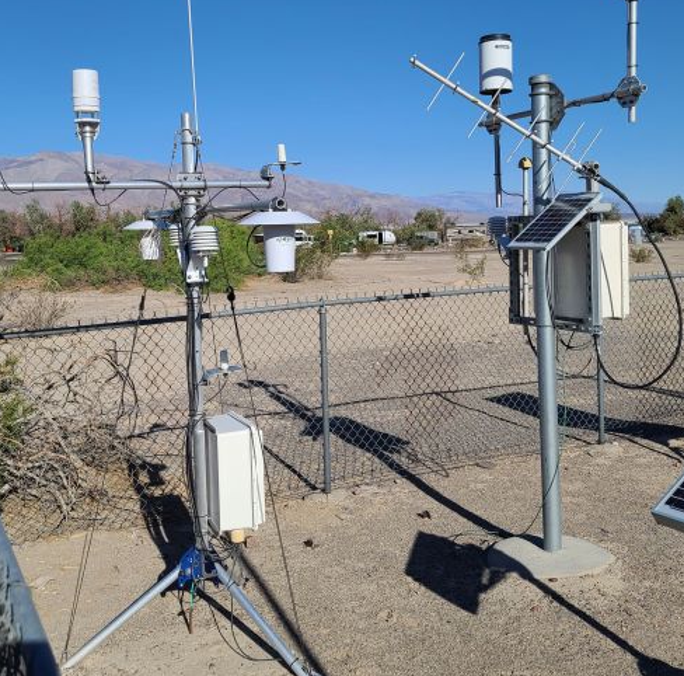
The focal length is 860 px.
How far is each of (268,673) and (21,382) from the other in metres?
3.50

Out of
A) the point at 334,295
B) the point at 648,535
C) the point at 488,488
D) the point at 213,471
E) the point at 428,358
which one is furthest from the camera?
the point at 334,295

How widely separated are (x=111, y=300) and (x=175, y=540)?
662 inches

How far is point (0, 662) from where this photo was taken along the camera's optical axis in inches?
65.6

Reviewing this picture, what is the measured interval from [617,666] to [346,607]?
1.49 metres

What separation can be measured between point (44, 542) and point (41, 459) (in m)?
0.65

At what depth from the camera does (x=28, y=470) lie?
6.27 metres

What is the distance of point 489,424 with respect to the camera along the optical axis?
8.62 metres

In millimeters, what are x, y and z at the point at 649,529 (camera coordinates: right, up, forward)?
(2083, -1295, 5825)

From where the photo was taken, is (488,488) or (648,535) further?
(488,488)

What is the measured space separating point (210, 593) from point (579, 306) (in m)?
2.68

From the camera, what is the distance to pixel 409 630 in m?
4.62

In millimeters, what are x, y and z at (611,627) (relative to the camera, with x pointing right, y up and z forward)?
(1422, -1524, 4556)

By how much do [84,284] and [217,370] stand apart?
72.4ft

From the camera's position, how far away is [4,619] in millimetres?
1607

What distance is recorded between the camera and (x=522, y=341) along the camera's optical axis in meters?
13.2

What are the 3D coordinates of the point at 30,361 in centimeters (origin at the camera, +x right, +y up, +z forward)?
(-429, -31, 1205)

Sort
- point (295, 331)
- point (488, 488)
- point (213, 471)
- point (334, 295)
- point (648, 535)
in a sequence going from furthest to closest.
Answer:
point (334, 295), point (295, 331), point (488, 488), point (648, 535), point (213, 471)

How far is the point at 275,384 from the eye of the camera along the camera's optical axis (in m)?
10.7

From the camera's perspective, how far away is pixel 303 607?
4.93 meters

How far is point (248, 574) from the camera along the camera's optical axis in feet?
17.6

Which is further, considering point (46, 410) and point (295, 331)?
point (295, 331)
